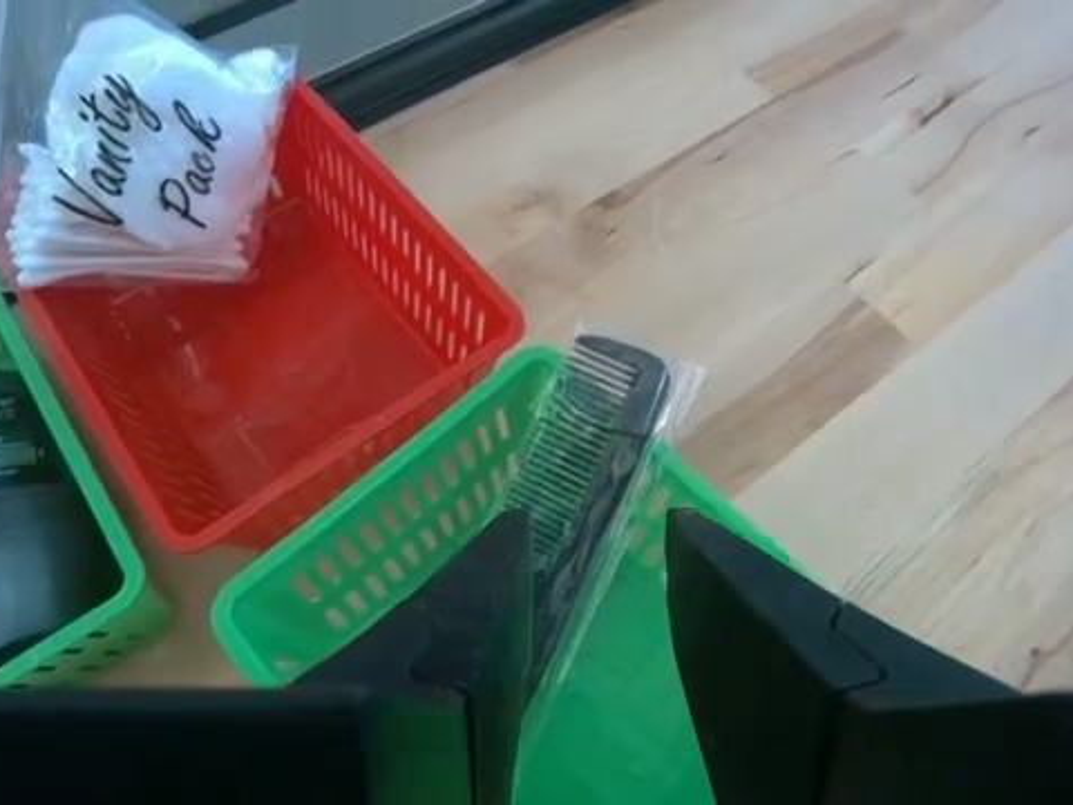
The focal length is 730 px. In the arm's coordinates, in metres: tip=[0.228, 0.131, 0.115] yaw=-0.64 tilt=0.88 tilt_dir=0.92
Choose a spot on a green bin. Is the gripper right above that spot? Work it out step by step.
Green bin: pixel (611, 745)
Where the gripper would land: (572, 685)
Gap right in the image ~ 0.012 m
Gap up in the image ~ -0.016 m
Image right, in the arm's axes = (cos(yaw), sin(yaw)) = (cos(-0.64), sin(-0.64)) = (0.802, -0.597)
Image up, in the arm's axes = (-sin(yaw), cos(yaw)) = (0.597, 0.802)
Move = gap right * image right + gap up * image up = 0.012 * (0.802, -0.597) + (-0.016) * (0.597, 0.802) = (0.000, -0.020) m
Target = tip + move = (0.228, 0.131) + (0.000, -0.020) = (0.228, 0.111) m
Distance to move = sqrt(0.000**2 + (-0.020)**2) = 0.02000 m
Lined up (within 0.02 m)? 0.02000 >= 0.02, so no
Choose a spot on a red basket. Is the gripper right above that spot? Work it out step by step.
Red basket: pixel (253, 387)
Where the gripper would land: (572, 685)
Gap right in the image ~ -0.113 m
Gap up in the image ~ 0.100 m
Image right, in the arm's axes = (cos(yaw), sin(yaw)) = (cos(-0.64), sin(-0.64)) = (0.802, -0.597)
Image up, in the arm's axes = (-sin(yaw), cos(yaw)) = (0.597, 0.802)
Move = gap right * image right + gap up * image up = -0.113 * (0.802, -0.597) + 0.100 * (0.597, 0.802) = (-0.031, 0.148) m
Target = tip + move = (0.228, 0.131) + (-0.031, 0.148) = (0.197, 0.279) m
Distance to move = sqrt((-0.031)**2 + 0.148**2) = 0.151 m
Lined up (within 0.02 m)? 0.151 >= 0.02, so no
